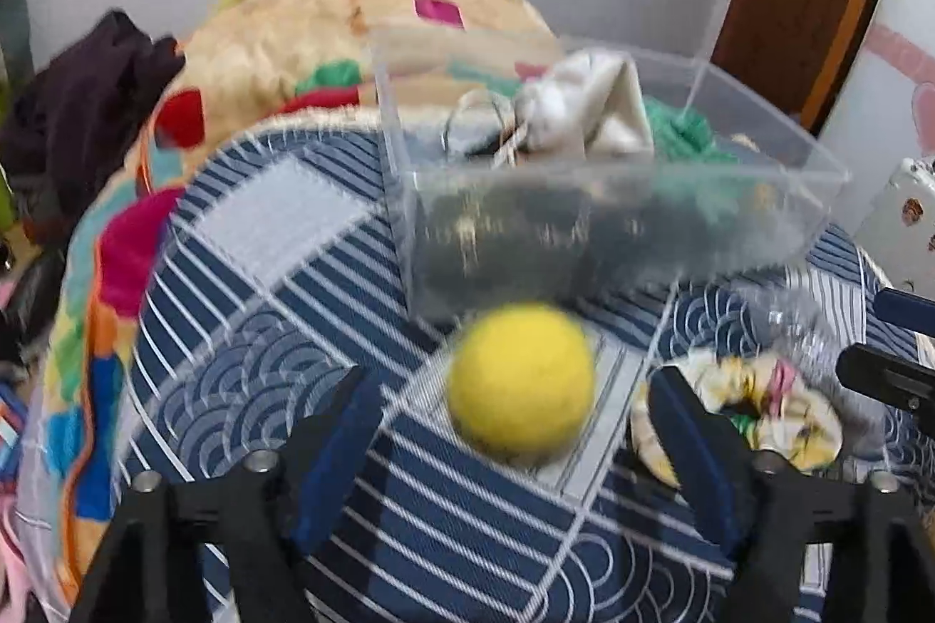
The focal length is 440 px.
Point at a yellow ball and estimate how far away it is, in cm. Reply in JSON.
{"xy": [520, 386], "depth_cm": 12.5}
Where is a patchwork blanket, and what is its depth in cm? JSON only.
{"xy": [344, 27], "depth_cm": 57.2}
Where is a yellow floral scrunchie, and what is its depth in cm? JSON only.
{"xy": [763, 415], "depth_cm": 14.3}
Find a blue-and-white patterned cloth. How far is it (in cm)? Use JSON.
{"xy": [485, 541], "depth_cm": 11.6}
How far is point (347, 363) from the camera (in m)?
0.150
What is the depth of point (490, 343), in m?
0.133
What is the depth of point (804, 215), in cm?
21.0
